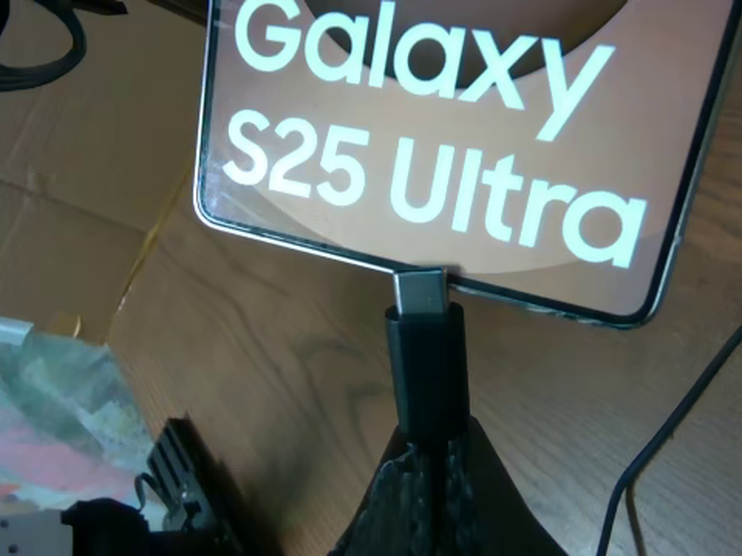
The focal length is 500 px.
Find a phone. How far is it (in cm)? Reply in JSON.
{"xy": [462, 136], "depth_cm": 7.1}
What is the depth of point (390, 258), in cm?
7.8
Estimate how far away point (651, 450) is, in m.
0.283
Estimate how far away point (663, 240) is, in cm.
6.6
